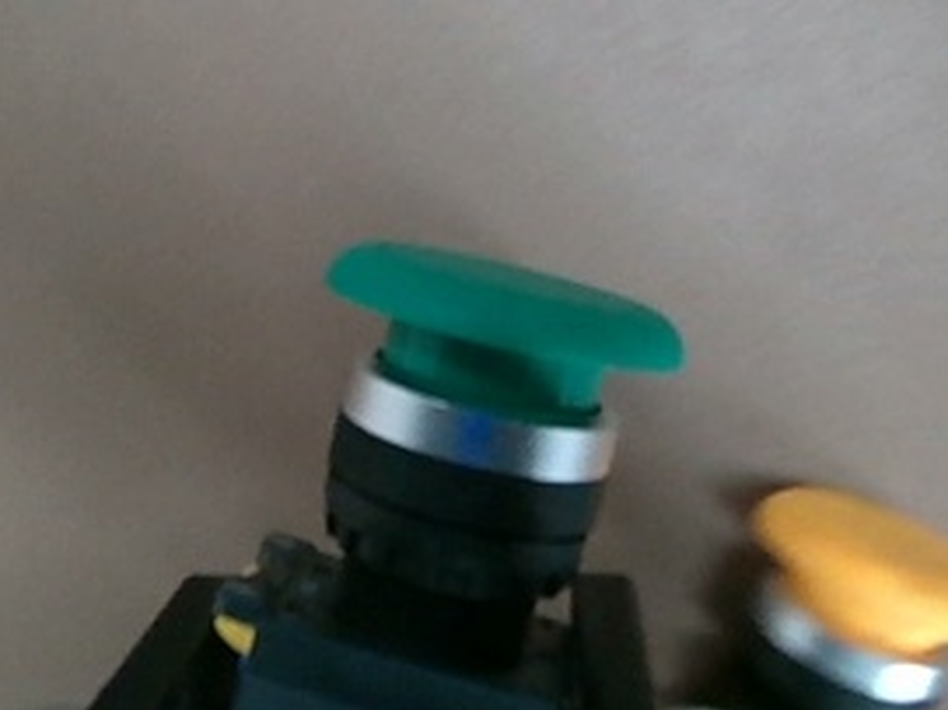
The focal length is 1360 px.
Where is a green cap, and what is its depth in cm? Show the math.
Location: (498, 306)
Edges: (371, 310), (652, 370)
Apparent span = √((652 - 371)² + (370 - 310)²) = 287 px
Real span ≈ 3.0 cm
Depth = focal length · real span / apparent span = 1360 · 3.0 / 287 = 14.2 cm
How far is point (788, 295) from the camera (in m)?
0.218
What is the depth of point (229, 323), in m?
0.220
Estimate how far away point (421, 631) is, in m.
0.136
